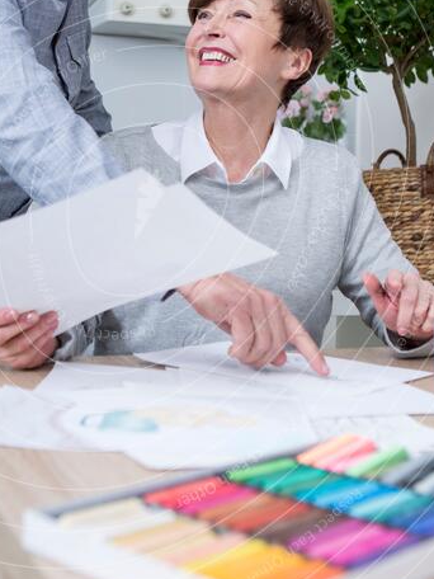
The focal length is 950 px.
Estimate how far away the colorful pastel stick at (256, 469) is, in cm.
47.3
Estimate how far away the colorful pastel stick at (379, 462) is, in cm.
49.2
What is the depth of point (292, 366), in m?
0.91
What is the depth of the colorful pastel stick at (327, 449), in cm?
52.1
